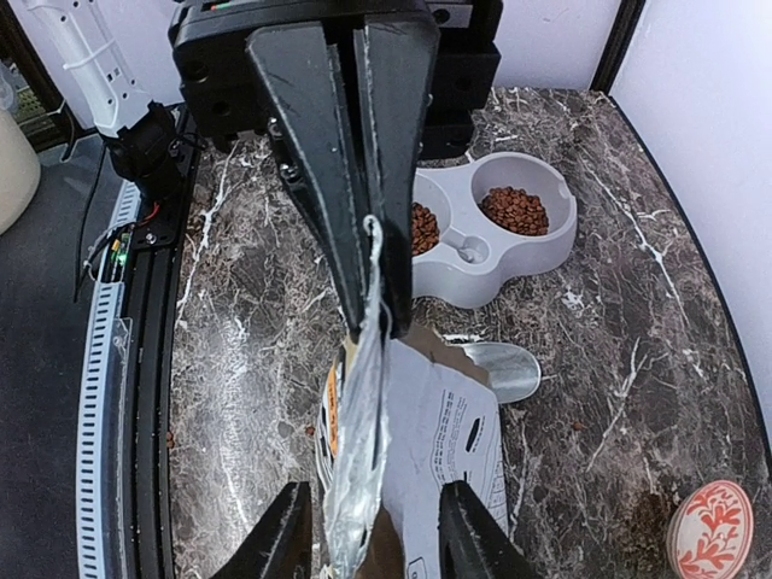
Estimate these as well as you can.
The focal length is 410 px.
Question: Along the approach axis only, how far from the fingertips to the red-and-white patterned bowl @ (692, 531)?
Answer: It's 9.7 cm.

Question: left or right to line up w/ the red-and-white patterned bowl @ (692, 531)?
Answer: Right, that's it.

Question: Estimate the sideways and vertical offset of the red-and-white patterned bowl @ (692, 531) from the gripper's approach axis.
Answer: It's 34.0 cm right and 27.4 cm down in the gripper's frame.

